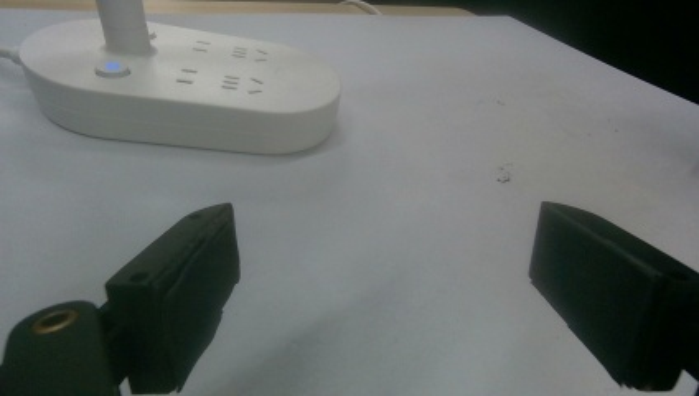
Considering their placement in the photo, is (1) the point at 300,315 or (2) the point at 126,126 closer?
(1) the point at 300,315

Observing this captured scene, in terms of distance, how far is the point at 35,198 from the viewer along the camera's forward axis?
0.159 metres

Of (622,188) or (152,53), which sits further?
(622,188)

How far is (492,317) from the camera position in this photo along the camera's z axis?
164mm

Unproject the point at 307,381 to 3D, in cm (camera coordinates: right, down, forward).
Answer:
(-1.5, 6.5, 12.7)

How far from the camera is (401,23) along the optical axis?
18.25 inches

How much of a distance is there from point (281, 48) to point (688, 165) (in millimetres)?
382

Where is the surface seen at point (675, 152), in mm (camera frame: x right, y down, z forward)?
(318, -45, 347)

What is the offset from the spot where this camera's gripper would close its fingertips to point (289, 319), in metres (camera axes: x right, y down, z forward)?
(-0.034, 0.041, 0.029)

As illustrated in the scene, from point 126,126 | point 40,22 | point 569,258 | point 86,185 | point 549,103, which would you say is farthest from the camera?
point 549,103

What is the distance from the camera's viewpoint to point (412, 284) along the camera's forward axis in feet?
0.552

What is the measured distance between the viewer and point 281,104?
203mm

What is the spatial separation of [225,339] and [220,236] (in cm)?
6.9

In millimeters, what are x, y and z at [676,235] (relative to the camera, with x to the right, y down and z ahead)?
(226, 25, 245)

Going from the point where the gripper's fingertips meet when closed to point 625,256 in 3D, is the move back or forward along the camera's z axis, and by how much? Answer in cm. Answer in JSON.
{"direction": "back", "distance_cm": 4.6}

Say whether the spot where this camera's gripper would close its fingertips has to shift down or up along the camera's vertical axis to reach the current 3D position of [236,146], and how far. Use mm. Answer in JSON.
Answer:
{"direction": "up", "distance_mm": 38}

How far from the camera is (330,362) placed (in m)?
0.134

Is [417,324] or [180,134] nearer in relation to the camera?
[417,324]

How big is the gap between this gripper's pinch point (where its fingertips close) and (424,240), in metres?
0.084

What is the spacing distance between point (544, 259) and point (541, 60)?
48.9cm

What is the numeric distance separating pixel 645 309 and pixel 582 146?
0.305 meters

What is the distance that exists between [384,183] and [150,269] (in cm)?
16.7

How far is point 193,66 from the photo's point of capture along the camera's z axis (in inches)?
8.36

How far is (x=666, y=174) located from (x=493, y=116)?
157 mm

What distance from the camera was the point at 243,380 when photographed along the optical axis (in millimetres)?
123

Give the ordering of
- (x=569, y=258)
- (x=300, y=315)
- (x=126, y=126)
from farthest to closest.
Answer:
1. (x=126, y=126)
2. (x=300, y=315)
3. (x=569, y=258)

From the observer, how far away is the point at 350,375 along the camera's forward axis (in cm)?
13.2
